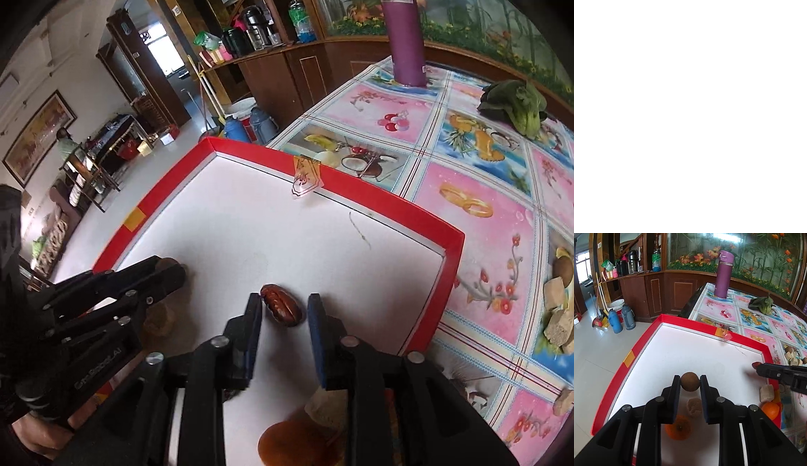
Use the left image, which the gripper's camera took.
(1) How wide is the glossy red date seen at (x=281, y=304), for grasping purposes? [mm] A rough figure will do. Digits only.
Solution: 16
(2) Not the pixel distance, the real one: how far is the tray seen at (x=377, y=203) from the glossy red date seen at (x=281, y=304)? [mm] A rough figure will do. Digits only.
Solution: 90
